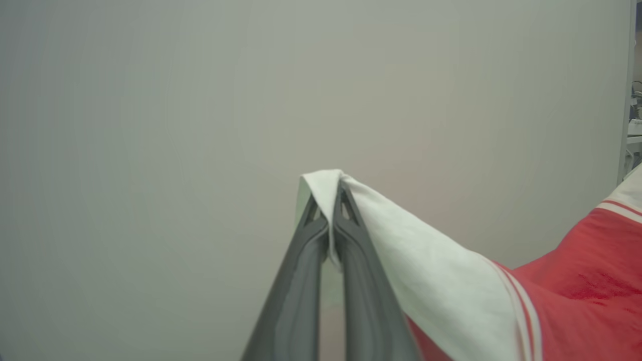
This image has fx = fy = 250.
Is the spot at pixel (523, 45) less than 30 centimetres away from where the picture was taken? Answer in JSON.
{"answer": false}

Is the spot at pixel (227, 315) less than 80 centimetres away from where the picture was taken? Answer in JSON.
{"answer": true}

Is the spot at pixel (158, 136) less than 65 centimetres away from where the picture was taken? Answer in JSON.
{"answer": true}

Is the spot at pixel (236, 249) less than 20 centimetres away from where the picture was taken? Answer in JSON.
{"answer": false}

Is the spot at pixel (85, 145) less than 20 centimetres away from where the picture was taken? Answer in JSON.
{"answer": false}

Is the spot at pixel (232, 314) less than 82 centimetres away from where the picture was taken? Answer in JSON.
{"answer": true}

